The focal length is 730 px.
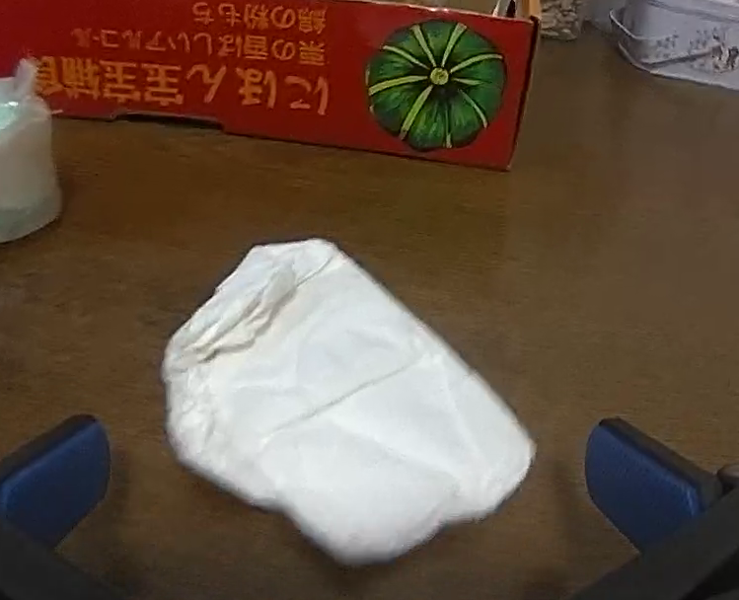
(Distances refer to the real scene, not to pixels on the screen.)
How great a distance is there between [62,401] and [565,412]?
0.468 ft

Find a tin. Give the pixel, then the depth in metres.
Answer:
[695,28], 0.448 metres

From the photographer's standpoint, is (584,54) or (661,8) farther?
(584,54)

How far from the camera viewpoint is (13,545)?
0.229 ft

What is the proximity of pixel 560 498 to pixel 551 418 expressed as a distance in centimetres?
2.9

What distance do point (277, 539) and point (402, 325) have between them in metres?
0.074

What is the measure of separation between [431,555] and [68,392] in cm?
10.9

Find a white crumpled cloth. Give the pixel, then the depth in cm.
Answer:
(339, 398), 18.7 cm

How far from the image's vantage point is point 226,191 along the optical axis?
0.291 m

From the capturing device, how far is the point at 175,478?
17.6cm

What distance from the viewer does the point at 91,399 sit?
0.637 feet

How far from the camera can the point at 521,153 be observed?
0.340 metres

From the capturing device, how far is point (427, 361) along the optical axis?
0.653 ft

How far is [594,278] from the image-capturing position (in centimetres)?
26.0

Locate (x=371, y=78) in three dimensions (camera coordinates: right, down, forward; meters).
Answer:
(0.001, -0.095, 0.305)

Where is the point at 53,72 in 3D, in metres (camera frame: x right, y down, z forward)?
(-0.156, -0.110, 0.325)

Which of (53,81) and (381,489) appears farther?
(53,81)

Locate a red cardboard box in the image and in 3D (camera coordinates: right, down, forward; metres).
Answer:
(211,77), at (-0.071, -0.100, 0.315)

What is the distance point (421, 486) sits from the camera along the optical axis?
16.6cm

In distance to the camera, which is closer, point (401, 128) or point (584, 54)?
point (401, 128)
